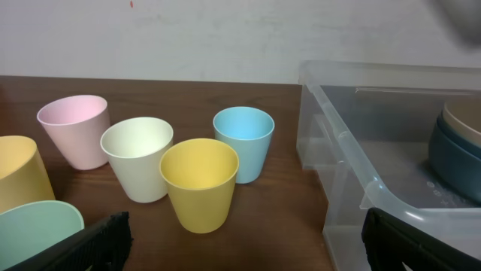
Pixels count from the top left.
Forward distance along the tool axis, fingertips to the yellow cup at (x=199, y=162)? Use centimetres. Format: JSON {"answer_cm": 16.6}
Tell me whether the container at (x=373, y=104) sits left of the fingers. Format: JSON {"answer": false}
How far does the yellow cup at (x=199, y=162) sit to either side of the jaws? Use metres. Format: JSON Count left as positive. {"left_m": 0.048}
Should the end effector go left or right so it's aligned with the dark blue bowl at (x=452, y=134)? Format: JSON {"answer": "right"}
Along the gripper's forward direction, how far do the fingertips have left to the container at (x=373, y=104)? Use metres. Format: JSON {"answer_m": 0.288}
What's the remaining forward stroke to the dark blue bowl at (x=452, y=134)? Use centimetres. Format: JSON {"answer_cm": 20.4}
